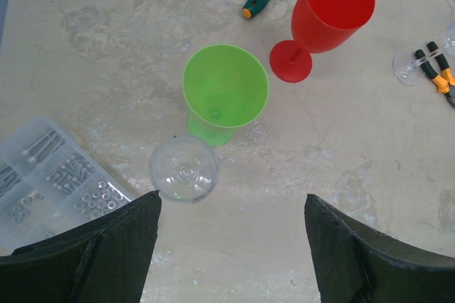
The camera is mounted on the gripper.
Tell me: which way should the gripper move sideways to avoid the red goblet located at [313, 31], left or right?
Left
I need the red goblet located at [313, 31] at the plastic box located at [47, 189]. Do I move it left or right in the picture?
Left
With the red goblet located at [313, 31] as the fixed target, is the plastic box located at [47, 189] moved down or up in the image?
Up
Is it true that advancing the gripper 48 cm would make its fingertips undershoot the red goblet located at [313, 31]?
No
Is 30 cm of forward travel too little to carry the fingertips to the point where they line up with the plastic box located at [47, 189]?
No
